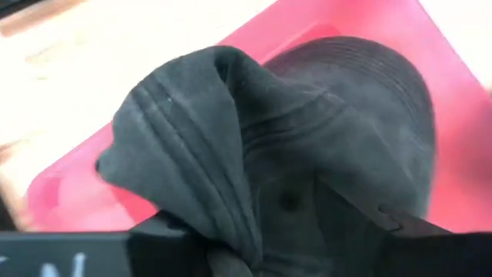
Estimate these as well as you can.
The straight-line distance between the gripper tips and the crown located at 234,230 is 4.3cm.
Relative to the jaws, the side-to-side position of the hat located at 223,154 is 1.7cm left.
